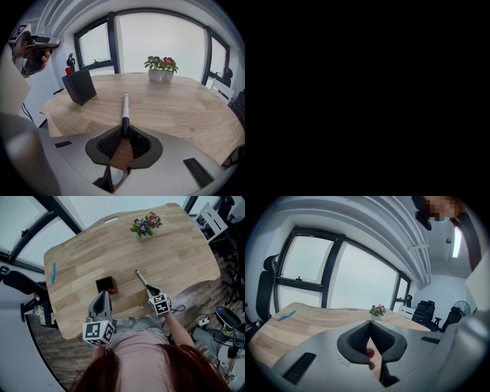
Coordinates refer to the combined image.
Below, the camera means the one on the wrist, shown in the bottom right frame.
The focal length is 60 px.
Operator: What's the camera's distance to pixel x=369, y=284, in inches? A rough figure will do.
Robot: 46 in
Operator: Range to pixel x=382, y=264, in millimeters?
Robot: 1237 mm
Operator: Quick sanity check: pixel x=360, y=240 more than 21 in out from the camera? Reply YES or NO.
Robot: YES
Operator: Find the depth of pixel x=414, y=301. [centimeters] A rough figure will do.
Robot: 234 cm
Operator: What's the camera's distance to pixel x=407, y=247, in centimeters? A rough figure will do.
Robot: 81 cm
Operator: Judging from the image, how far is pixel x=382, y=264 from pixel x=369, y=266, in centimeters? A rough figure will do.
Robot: 38 cm
